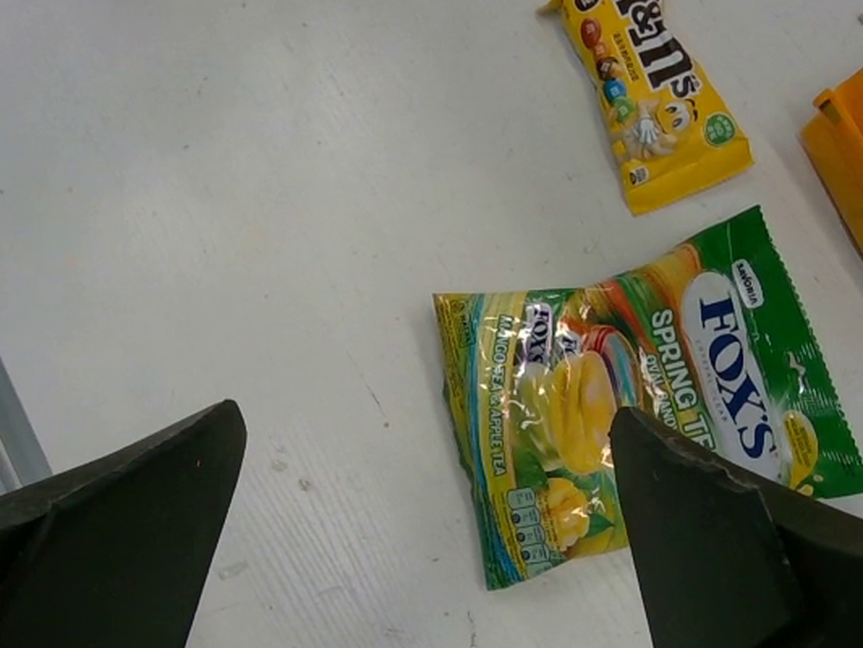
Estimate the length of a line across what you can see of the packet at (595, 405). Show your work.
True span ≈ 16.6 cm
Edges: (458, 442), (816, 347)
Span in the image = sqrt((816 - 458)^2 + (442 - 347)^2) = 370 px
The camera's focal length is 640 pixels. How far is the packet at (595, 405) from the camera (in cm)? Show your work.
Distance from the camera = focal length * true span / span in the image = 640 * 16.6 / 370 = 28.7 cm
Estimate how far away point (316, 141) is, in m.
0.335
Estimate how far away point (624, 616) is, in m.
0.286
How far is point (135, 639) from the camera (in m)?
0.100
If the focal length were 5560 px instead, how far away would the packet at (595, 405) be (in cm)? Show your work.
Distance from the camera = focal length * true span / span in the image = 5560 * 16.6 / 370 = 249.4 cm
